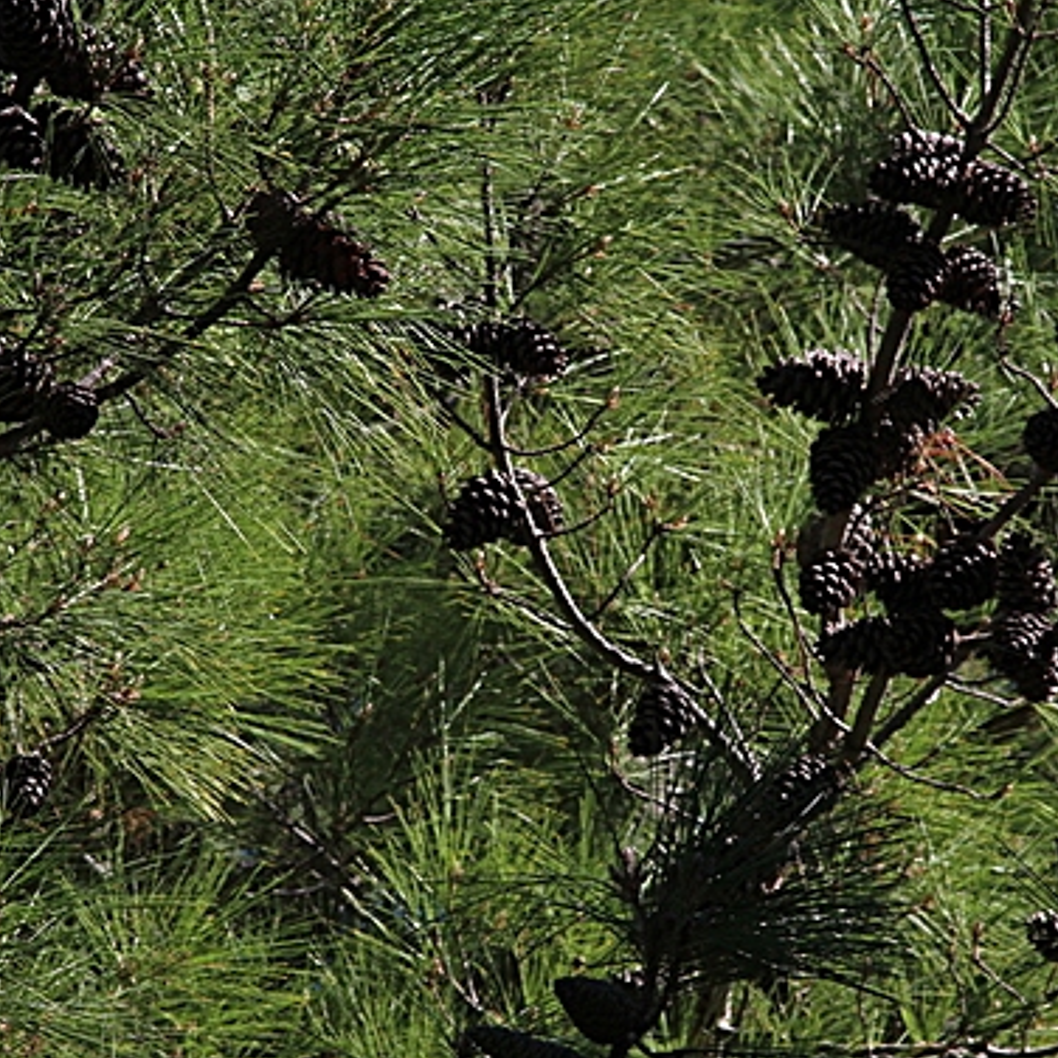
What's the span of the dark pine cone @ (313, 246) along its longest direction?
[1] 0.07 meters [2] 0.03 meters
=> [1]
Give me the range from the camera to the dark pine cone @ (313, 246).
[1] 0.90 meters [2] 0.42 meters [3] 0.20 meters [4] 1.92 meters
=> [4]
